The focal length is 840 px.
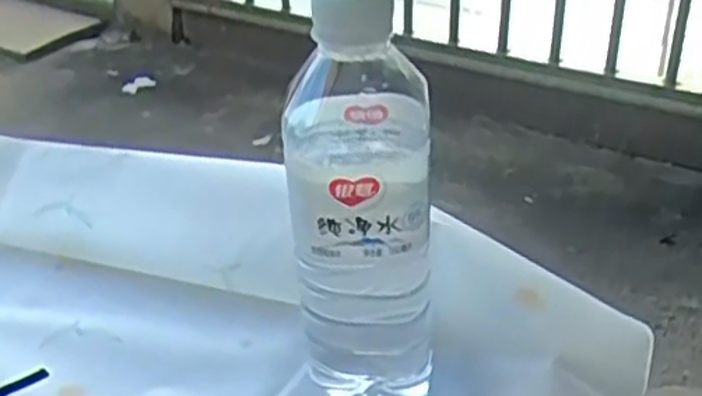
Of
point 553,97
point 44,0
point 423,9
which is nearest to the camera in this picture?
point 553,97

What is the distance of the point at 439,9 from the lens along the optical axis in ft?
6.917

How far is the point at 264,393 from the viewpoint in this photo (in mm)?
429

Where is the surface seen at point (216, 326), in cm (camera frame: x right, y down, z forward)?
(-7.5, 7.2, 46.9)

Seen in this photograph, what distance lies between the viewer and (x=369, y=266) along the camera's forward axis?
0.358 meters

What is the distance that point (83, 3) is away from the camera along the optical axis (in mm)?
2524

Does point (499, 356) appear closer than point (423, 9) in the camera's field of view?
Yes

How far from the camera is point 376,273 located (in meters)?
0.361

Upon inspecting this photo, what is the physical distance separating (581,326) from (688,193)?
1.283m

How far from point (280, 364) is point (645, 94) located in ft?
4.768

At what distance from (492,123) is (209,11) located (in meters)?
0.856

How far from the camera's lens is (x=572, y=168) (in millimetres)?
1717

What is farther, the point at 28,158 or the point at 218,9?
the point at 218,9

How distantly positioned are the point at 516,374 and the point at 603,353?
46 mm

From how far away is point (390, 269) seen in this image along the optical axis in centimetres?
35.9

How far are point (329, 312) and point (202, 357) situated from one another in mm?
113

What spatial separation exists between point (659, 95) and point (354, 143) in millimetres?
1425

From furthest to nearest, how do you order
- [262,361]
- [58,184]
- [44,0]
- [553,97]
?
[44,0]
[553,97]
[58,184]
[262,361]

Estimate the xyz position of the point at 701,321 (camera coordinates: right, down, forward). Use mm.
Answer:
(528, 186, 1262)

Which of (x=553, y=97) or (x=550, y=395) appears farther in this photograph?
(x=553, y=97)

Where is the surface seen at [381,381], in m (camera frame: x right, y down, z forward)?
(0.015, 0.090, 0.413)

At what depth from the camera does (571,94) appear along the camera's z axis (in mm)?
1782

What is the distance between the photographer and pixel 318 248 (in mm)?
355
